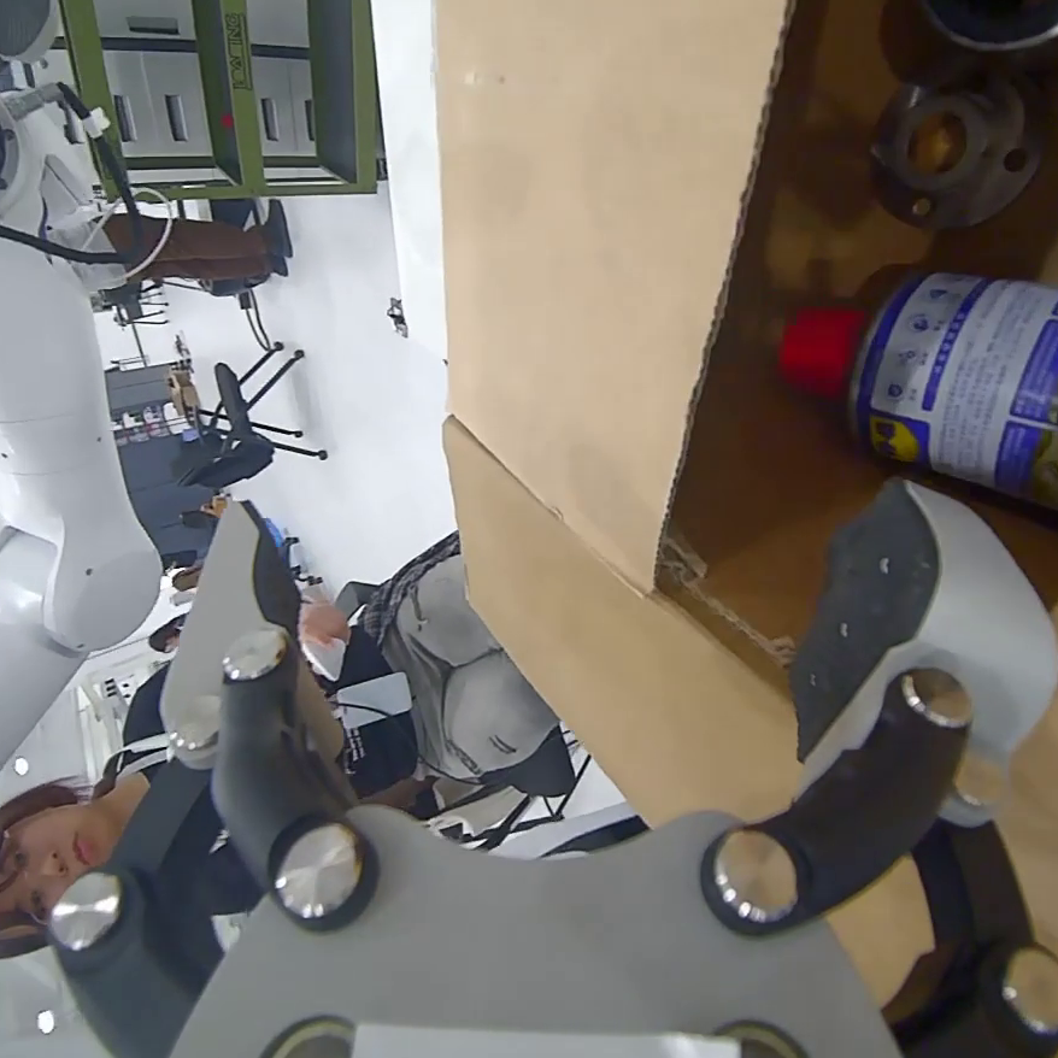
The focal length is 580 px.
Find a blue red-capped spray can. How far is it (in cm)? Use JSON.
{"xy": [1018, 394], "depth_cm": 14.8}
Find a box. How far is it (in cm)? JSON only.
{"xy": [585, 224], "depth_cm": 12.2}
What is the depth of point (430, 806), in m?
1.071
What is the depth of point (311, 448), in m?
3.304
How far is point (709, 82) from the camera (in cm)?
8.7
